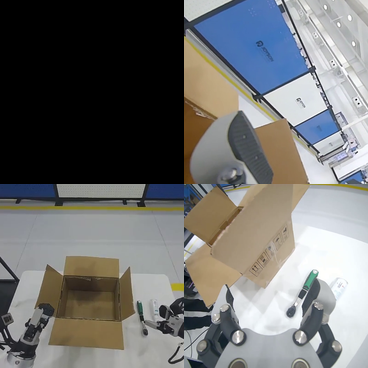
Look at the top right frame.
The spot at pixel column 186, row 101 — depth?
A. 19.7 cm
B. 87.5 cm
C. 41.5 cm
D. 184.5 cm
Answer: C. 41.5 cm
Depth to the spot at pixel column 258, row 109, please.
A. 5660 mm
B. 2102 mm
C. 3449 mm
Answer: C. 3449 mm
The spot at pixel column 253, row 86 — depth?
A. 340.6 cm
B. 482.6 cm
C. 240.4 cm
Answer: A. 340.6 cm
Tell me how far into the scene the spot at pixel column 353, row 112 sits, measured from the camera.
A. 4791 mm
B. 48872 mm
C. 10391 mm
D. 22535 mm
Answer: C. 10391 mm
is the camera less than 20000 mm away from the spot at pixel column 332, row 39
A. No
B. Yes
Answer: B. Yes
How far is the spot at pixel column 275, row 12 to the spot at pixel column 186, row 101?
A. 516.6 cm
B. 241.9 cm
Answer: B. 241.9 cm
